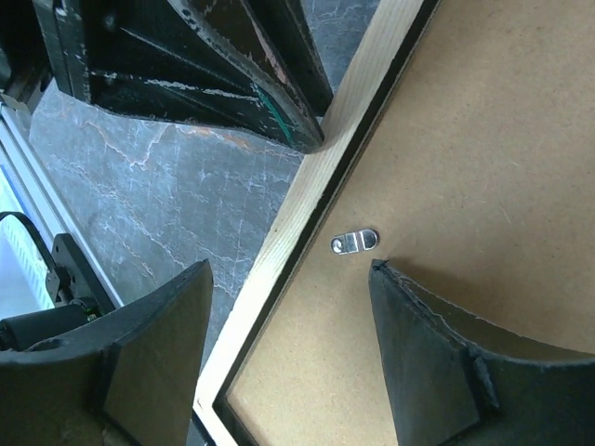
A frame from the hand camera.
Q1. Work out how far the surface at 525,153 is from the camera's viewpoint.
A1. 120 mm.

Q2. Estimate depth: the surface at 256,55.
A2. 106 mm.

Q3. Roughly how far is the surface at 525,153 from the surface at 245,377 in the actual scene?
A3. 164 mm.

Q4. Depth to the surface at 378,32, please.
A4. 137 mm.

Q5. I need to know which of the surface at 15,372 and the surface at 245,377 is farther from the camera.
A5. The surface at 245,377.

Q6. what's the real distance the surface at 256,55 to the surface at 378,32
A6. 53 mm.

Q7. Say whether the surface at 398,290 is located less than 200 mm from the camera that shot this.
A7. Yep.

